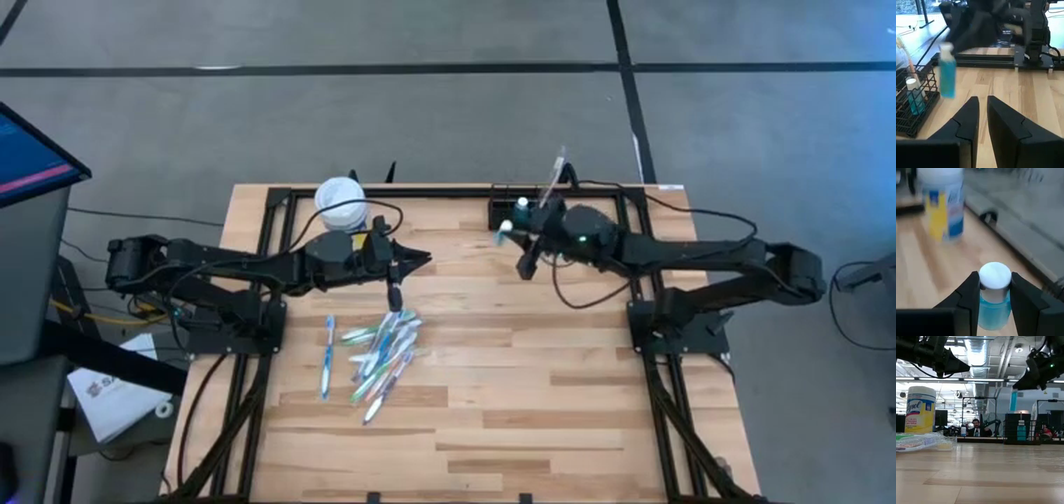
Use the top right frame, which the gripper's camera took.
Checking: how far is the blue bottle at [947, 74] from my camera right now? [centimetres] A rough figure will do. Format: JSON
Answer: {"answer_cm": 28}
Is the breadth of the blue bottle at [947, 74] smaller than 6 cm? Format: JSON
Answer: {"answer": true}
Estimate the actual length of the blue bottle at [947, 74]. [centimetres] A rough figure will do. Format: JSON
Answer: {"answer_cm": 9}
